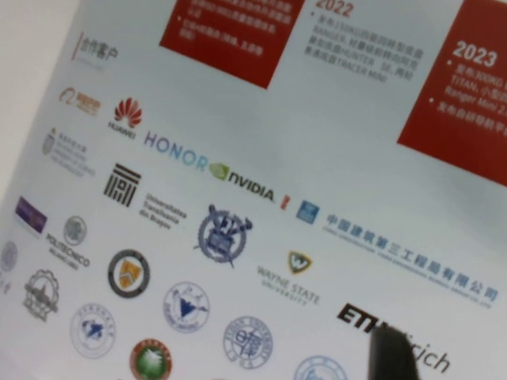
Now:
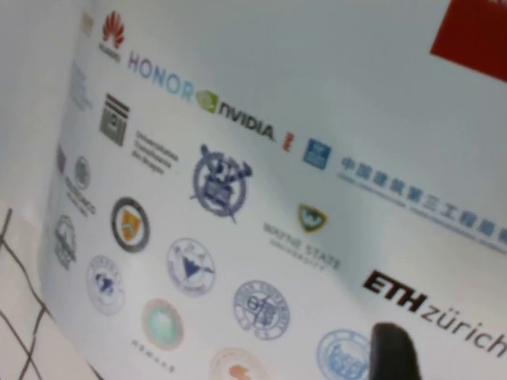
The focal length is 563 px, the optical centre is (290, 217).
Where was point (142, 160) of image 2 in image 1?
[149, 218]
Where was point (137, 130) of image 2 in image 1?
[147, 193]
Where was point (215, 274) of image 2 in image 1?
[209, 312]
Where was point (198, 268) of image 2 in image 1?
[193, 308]
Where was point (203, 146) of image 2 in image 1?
[211, 206]
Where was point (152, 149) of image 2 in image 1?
[161, 208]
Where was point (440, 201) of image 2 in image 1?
[400, 248]
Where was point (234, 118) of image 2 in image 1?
[241, 184]
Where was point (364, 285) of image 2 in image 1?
[338, 316]
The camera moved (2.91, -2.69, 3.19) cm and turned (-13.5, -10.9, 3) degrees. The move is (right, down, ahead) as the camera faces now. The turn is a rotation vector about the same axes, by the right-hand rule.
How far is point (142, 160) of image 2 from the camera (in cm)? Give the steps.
In image 1: (149, 218)
Lens distortion: small
Corrected for the turn = (149, 218) rotated by (13.5, 10.9, -3) degrees = (254, 89)
Disparity in x = 254 - 142 = 112 px
Pixels from centre = 254 - 290 = -36 px
Depth = (focal length · move right - pixels from centre · move ahead) / disparity = (563 · 2.91 - (-36) · 3.19) / 112 = (1638.33 - (-114.84)) / 112 = 1753.17 / 112 = 15.7 cm
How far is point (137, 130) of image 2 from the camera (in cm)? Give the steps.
In image 1: (147, 193)
Lens distortion: small
Corrected for the turn = (147, 193) rotated by (13.5, 10.9, -3) degrees = (250, 64)
Disparity in x = 250 - 137 = 113 px
Pixels from centre = 250 - 290 = -40 px
Depth = (focal length · move right - pixels from centre · move ahead) / disparity = (563 · 2.91 - (-40) · 3.19) / 113 = (1638.33 - (-127.6)) / 113 = 1765.93 / 113 = 15.6 cm
